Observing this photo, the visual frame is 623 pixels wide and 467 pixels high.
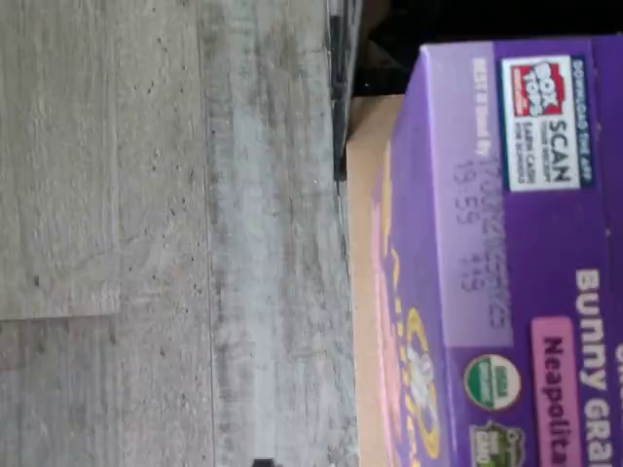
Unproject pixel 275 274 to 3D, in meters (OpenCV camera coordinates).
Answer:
(-0.029, 0.020, 0.381)

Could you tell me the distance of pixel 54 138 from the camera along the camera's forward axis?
387mm

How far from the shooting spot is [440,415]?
119 millimetres

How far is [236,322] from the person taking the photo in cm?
37.8

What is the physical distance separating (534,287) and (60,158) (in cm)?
35.4

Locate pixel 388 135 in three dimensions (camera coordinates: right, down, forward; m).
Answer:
(0.036, -0.057, 0.310)

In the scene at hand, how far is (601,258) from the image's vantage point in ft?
0.350

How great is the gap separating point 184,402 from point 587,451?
0.307 m

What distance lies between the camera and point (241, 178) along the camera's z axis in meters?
0.386

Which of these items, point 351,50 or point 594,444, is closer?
point 594,444

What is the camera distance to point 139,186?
38.5 centimetres

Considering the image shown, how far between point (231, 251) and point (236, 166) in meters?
0.056

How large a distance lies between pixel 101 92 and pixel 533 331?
0.356 metres

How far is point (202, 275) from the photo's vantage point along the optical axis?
0.381 metres

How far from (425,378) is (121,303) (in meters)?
0.290

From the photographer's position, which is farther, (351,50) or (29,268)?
(29,268)

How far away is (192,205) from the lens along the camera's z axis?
0.384 m

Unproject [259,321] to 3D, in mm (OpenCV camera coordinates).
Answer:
(-39, 50, 379)

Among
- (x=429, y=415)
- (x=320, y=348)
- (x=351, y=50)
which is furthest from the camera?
(x=320, y=348)

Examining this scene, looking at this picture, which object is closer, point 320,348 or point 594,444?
point 594,444

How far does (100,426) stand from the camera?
1.221ft

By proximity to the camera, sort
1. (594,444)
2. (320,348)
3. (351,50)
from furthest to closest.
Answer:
(320,348), (351,50), (594,444)

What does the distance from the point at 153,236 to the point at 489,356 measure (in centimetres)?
31.0
